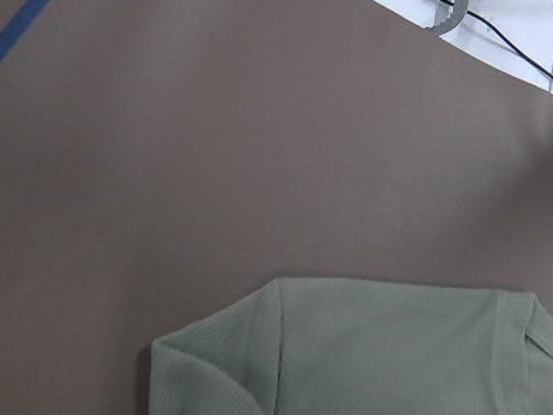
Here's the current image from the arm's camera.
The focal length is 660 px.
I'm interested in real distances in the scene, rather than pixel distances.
The vector from pixel (364, 403) to pixel (143, 110) has a length of 19.9 centimeters.
The vector from pixel (399, 345) to pixel (59, 7) has a length of 27.1 centimeters.
The vector from pixel (464, 172) to pixel (233, 223) has a length of 16.7 centimeters.
